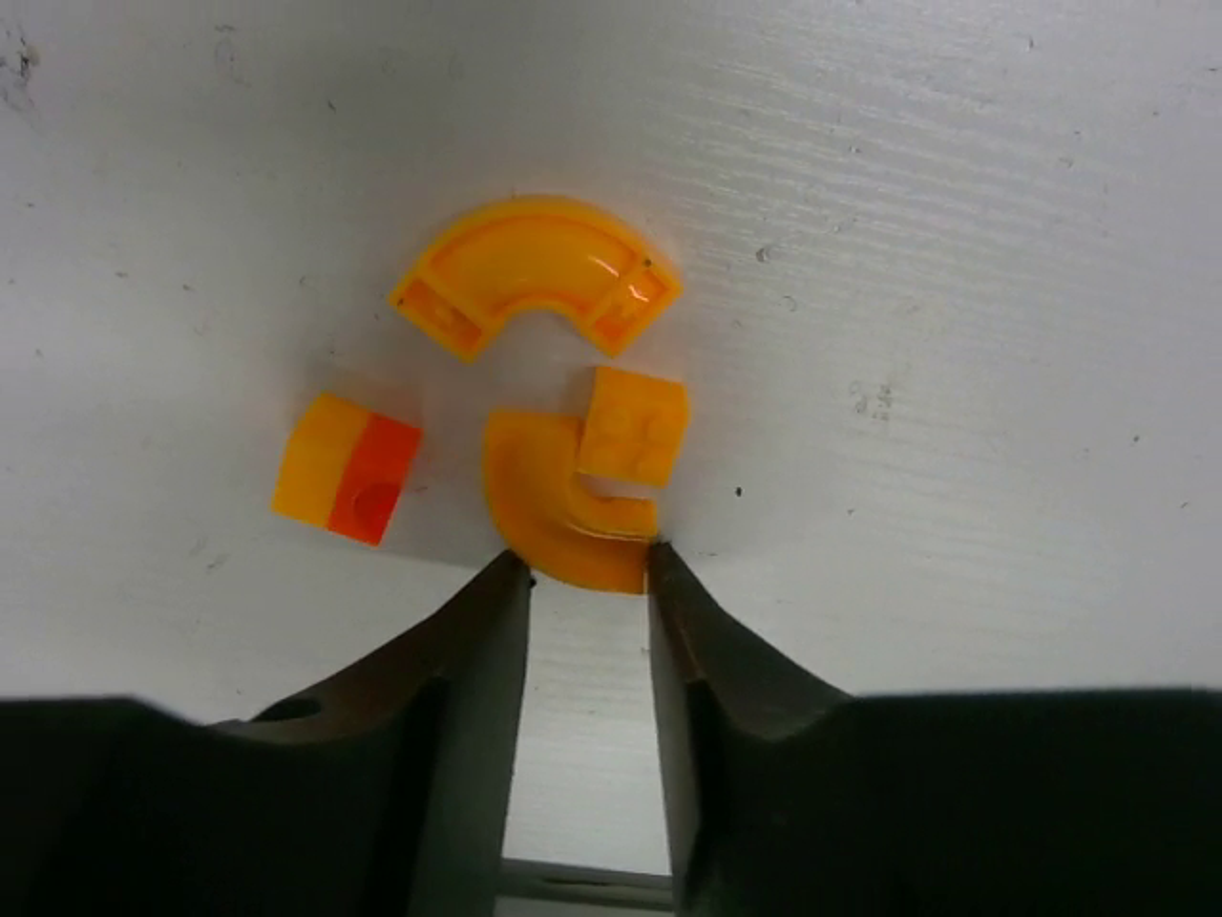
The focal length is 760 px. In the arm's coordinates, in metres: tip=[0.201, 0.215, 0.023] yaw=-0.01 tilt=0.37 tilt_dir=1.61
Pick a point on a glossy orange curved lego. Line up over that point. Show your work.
Glossy orange curved lego: at (552, 507)
Spot straight below the gripper: (588, 561)
Offset right in the picture: about -0.006 m
Offset up in the picture: about 0.014 m
Picture right, in the arm's axes = (cos(yaw), sin(yaw)) = (cos(-0.01), sin(-0.01)) = (1.000, -0.010)
Picture up, in the arm's axes = (-sin(yaw), cos(yaw)) = (0.010, 1.000)
Move = offset right * picture right + offset up * picture up = -0.006 * (1.000, -0.010) + 0.014 * (0.010, 1.000) = (-0.006, 0.014) m
Target = tip + move = (0.201, 0.215) + (-0.006, 0.014) = (0.195, 0.229) m
Length of the move = sqrt((-0.006)^2 + 0.014^2) = 0.015 m
Lined up before the move (within 0.02 m)? 0.015 < 0.02, so yes
